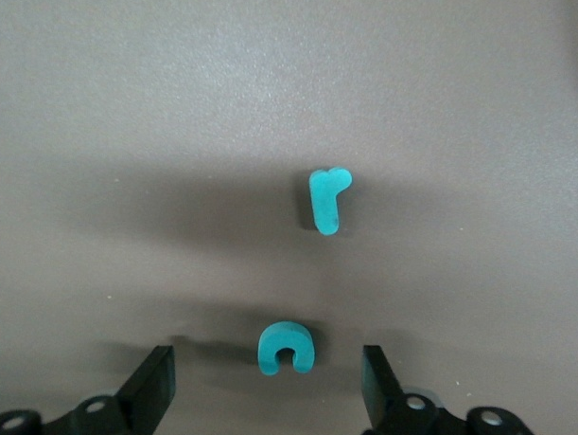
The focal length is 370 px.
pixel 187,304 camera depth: 15.4 centimeters
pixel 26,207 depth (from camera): 14.2 centimeters
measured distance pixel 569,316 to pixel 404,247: 9.0 centimeters
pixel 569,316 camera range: 17.0 centimeters
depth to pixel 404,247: 15.7 centimeters
